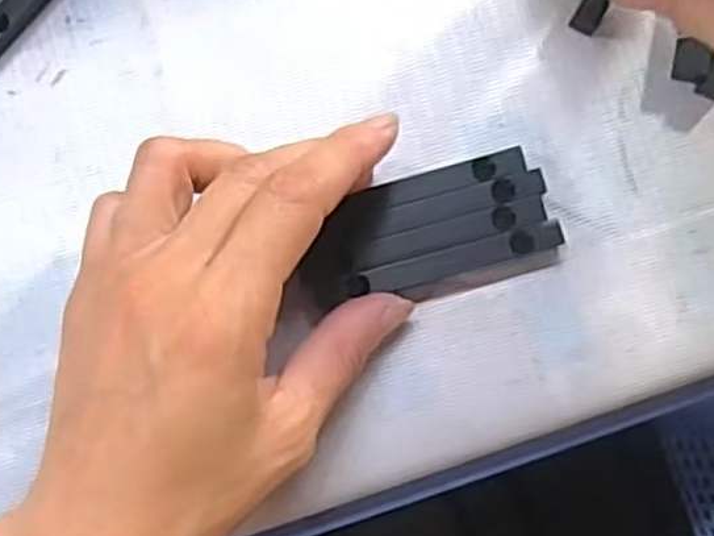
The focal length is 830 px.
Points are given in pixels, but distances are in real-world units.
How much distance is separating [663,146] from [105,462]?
191 millimetres

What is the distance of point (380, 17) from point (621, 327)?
0.121m

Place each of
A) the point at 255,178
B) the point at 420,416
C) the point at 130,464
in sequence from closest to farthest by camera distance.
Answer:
the point at 130,464 → the point at 255,178 → the point at 420,416

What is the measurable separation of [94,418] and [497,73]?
162 millimetres

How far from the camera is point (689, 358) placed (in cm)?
26.5

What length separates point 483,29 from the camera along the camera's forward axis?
27.2 cm

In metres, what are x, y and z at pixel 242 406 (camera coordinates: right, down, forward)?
(-0.029, 0.035, 0.205)

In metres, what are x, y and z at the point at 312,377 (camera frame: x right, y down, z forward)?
(-0.013, 0.031, 0.230)

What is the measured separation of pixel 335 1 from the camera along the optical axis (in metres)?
0.268

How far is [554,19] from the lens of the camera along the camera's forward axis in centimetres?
27.3

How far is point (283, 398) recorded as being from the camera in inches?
8.76

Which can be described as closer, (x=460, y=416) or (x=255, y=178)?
(x=255, y=178)

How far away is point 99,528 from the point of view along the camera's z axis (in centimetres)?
19.8

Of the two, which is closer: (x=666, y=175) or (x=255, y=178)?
(x=255, y=178)

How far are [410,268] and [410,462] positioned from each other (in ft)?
0.198

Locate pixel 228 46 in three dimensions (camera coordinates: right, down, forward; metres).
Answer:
(-0.042, -0.069, 0.265)

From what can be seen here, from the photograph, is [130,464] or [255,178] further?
[255,178]

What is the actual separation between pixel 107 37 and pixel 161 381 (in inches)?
4.90

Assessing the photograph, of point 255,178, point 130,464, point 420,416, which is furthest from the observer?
point 420,416

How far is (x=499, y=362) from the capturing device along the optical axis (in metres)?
0.260

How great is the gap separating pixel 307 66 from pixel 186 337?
0.108 metres

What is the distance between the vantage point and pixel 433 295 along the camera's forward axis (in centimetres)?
26.2

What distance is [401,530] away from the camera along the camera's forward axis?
0.363 meters
